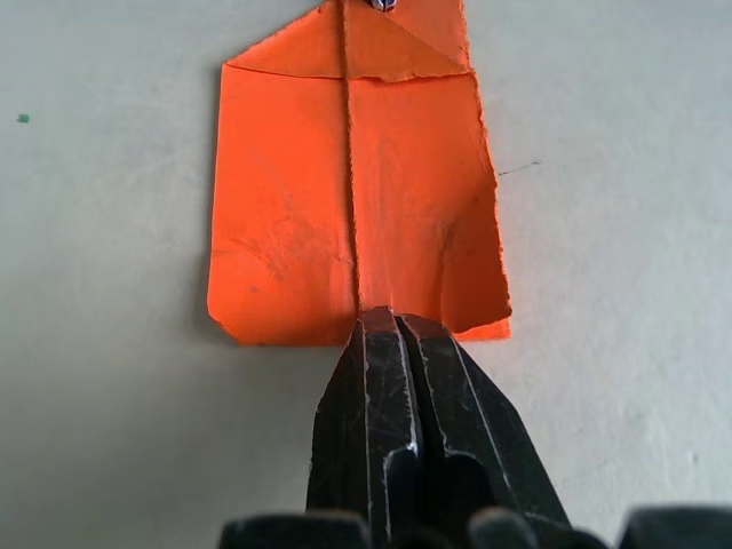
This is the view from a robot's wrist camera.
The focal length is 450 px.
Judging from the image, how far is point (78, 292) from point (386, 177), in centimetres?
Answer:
Straight line: 8.1 cm.
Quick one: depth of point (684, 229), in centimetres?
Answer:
Roughly 12.2 cm.
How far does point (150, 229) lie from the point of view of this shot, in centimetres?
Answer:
Close to 11.1 cm.
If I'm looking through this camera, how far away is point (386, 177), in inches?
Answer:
Approximately 4.7 in.
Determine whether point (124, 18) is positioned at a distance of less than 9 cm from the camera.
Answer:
no
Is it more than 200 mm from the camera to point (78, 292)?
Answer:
no
